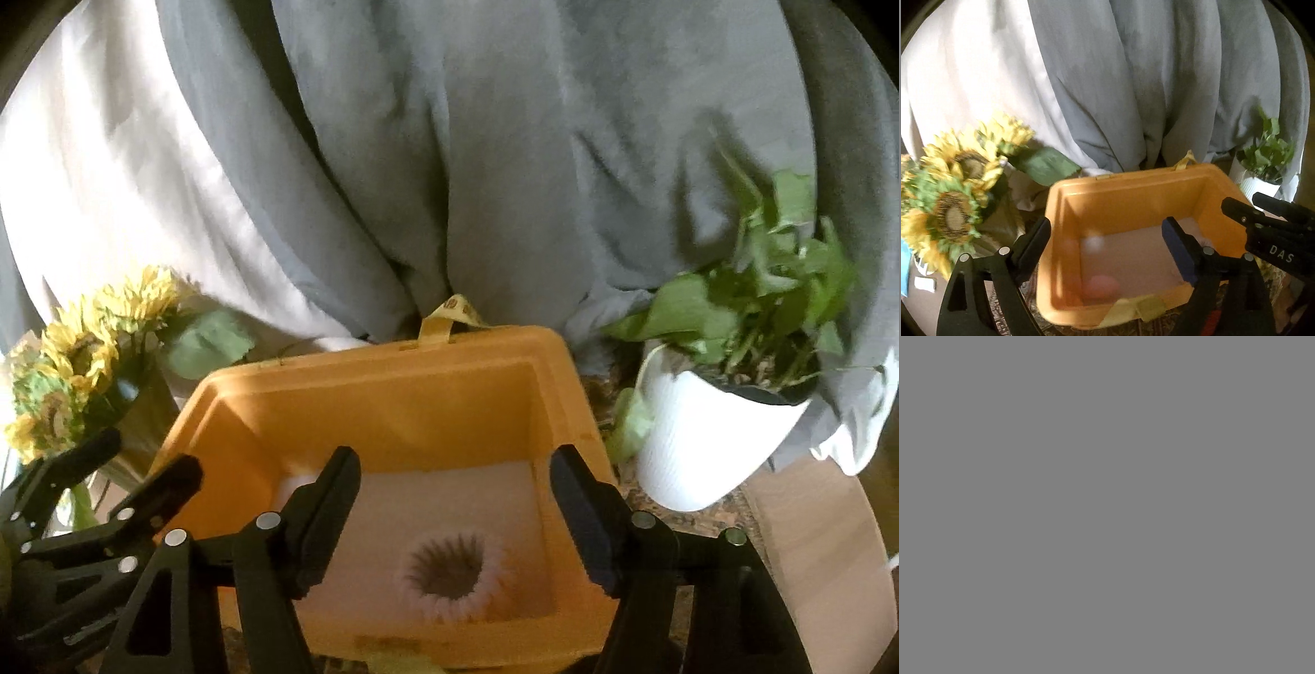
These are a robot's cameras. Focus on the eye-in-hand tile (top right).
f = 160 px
What's nearer the camera in this picture, the soft pink ball at pixel (1102, 286) or the blurred white ball at pixel (1094, 243)? Tell me briefly. The soft pink ball is in front.
What's nearer the camera in this picture, pixel (1153, 165) or pixel (977, 123)? Tell me briefly. Pixel (977, 123) is in front.
What's nearer the camera in this picture, pixel (992, 159) or pixel (1079, 193)? Tell me briefly. Pixel (992, 159) is in front.
What's nearer the camera in this picture, pixel (1102, 279) or pixel (1165, 200)? Tell me briefly. Pixel (1102, 279) is in front.
How much distance lies between the blurred white ball at pixel (1094, 243) and the soft pink ball at pixel (1102, 286), point to point? I need it in inches. Tell me briefly. roughly 3.5 inches
Work out how far pixel (1139, 87) is from the camera's viewpoint. I need it in inches. Tell me briefly. The camera is 9.3 inches from pixel (1139, 87).
Pixel (1139, 87) from pixel (1079, 193), distance? I need it in inches. Tell me briefly. Just about 7.9 inches.
